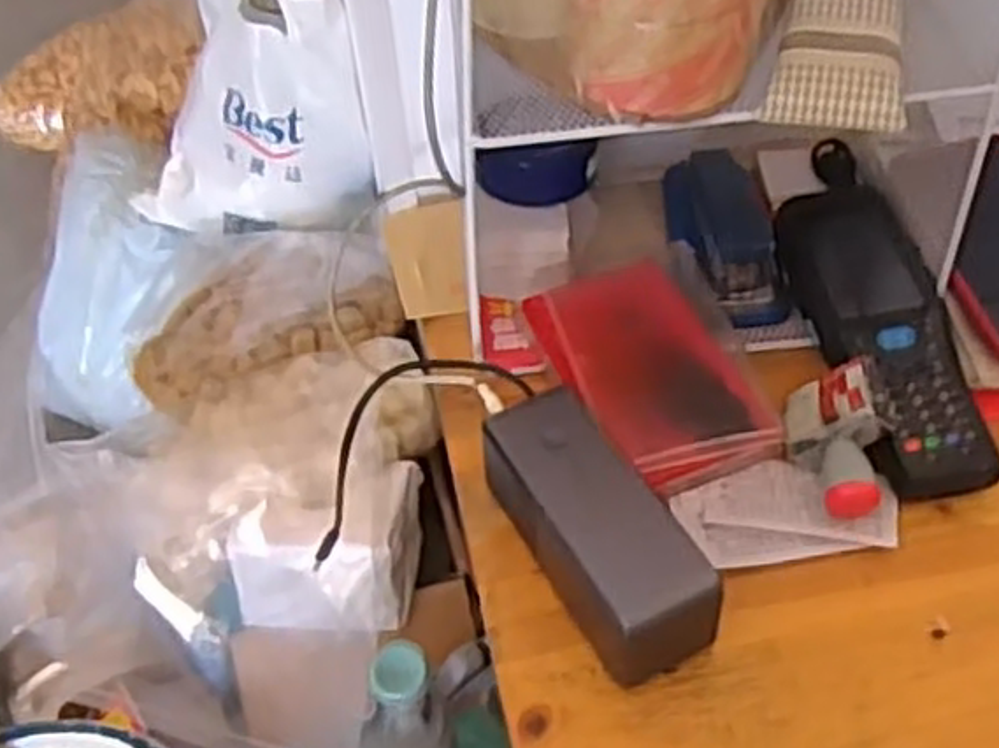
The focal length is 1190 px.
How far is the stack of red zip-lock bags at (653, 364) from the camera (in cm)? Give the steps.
Edges: (575, 278), (731, 471)
Real size ≈ 12.8 cm
Size in the image = √((731 - 575)² + (471 - 278)²) = 248 px
Distance from the camera = focal length × real size / size in the image = 1190 × 12.8 / 248 = 61.4 cm
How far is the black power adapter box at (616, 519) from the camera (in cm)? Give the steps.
Edges: (516, 403), (688, 661)
Real size ≈ 13.8 cm
Size in the image = √((688 - 516)² + (661 - 403)²) = 310 px
Distance from the camera = focal length × real size / size in the image = 1190 × 13.8 / 310 = 53.0 cm
